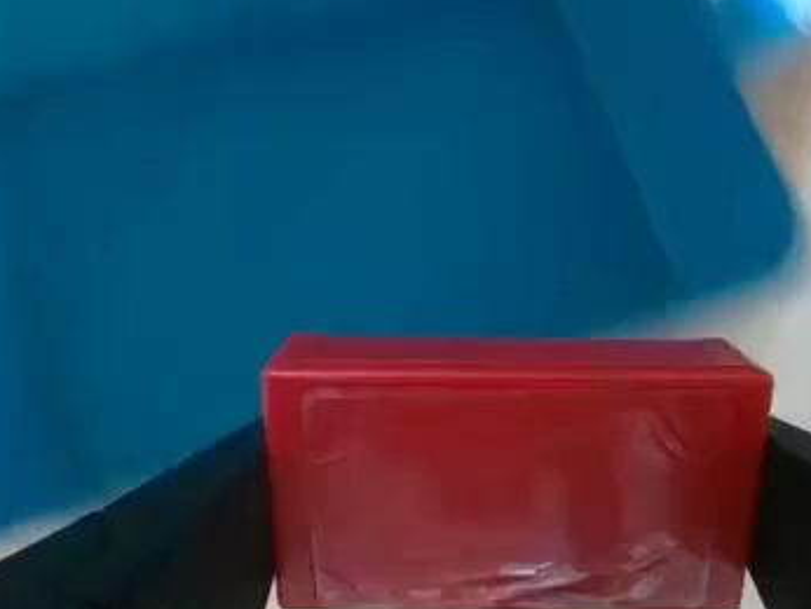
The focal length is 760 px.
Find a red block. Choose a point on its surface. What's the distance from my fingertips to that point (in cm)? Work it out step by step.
Where the fingertips would meet: pixel (516, 449), depth ~ 11.0 cm
Red block: pixel (512, 474), depth ~ 9.1 cm
Forward = object depth - fingertip depth = 9.1 - 11.0 = -1.9 cm
Right of the fingertips ~ -0.2 cm
Down from the fingertips ~ 0.0 cm
Straight-line distance = sqrt(forward**2 + right**2 + down**2) = sqrt((-1.9)**2 + (-0.2)**2 + 0.0**2) = 1.9 cm
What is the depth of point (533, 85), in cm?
30.1
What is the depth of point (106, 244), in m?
0.271
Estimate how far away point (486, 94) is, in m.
0.299
